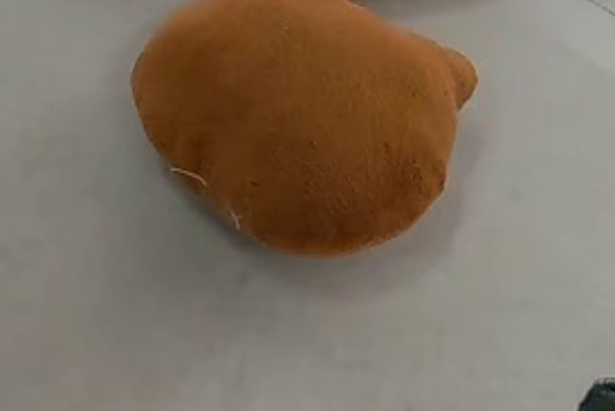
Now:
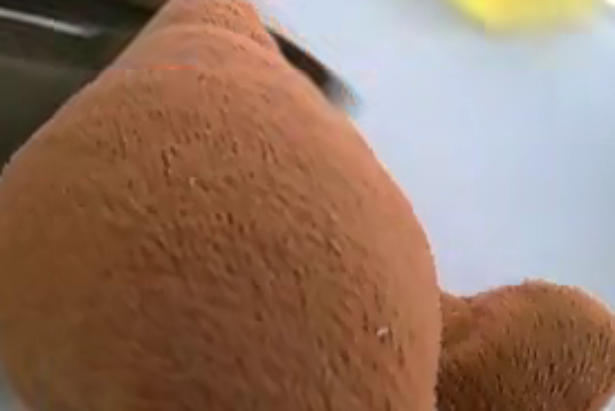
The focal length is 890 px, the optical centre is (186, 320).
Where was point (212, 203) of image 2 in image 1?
moved
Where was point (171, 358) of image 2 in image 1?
moved
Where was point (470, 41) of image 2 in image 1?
out of view
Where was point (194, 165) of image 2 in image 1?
moved
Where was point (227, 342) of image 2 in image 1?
moved
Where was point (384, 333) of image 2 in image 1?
moved
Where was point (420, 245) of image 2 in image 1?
moved
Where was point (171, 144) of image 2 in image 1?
moved
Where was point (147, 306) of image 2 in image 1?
moved
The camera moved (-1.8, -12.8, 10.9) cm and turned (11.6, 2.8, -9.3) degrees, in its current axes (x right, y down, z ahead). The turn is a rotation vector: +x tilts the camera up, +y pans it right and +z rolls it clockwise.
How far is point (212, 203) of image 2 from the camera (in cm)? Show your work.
Same point in image 1: it moved, so can't triangulate
Estimated depth ≈ 7.0 cm
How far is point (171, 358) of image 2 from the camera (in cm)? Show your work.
Same point in image 1: it moved, so can't triangulate
Estimated depth ≈ 6.5 cm
